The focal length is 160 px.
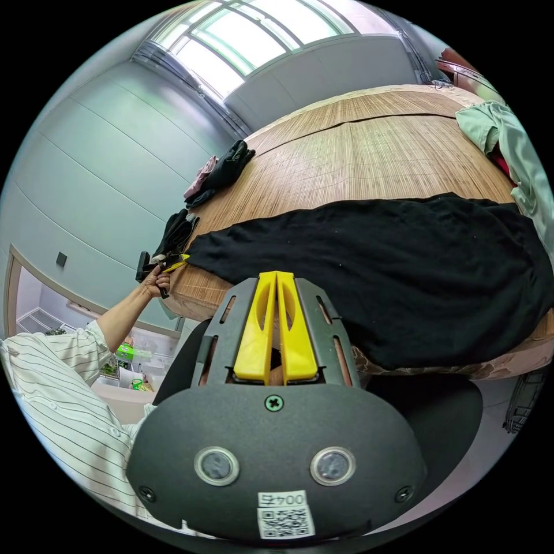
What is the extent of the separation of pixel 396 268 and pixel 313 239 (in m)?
0.165

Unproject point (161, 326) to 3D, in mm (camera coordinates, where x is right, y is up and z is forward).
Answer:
(-1380, -541, 1588)

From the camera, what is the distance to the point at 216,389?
1.89 inches

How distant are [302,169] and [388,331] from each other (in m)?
0.545

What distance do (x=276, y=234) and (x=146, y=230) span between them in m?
1.811

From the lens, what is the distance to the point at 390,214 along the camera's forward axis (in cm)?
23.3

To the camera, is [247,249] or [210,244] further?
[210,244]

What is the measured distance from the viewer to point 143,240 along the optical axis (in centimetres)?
137.1

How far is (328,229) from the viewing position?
29.5 centimetres

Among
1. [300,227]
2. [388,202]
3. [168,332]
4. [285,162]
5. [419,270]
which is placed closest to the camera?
[419,270]

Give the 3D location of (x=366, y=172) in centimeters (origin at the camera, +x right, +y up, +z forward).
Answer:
(22.9, 27.7, 31.8)

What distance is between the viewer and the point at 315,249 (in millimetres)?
294

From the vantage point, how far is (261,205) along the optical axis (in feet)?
1.655

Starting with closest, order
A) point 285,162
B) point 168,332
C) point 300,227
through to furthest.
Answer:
point 300,227 → point 285,162 → point 168,332

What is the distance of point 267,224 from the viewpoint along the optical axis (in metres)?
0.412

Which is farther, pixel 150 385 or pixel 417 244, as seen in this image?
pixel 150 385

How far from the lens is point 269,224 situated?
409mm

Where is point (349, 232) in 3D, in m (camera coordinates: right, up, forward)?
(0.129, 0.087, 0.264)

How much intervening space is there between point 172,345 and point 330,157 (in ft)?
8.253

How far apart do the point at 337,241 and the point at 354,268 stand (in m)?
0.064

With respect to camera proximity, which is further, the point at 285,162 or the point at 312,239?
the point at 285,162

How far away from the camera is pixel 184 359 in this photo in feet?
1.176

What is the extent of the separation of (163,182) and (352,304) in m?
2.265
